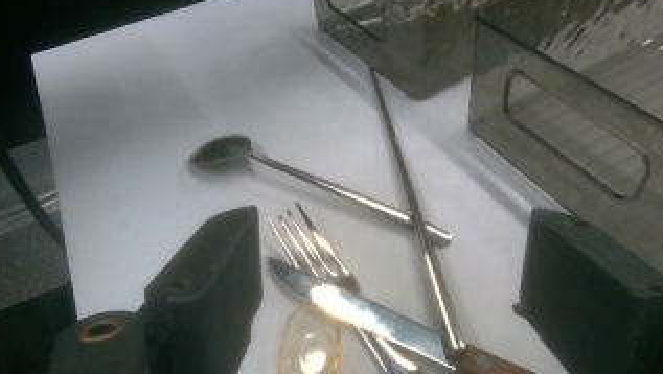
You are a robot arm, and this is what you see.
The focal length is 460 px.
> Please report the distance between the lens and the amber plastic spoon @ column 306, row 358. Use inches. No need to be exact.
8 inches
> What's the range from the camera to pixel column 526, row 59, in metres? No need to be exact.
0.22 metres
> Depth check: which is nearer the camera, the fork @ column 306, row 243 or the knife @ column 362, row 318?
the knife
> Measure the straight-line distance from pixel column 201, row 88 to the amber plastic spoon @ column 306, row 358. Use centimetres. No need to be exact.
25 centimetres
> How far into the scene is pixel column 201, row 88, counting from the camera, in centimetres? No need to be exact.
37 centimetres
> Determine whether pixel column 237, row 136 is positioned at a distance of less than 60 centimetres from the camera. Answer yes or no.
yes
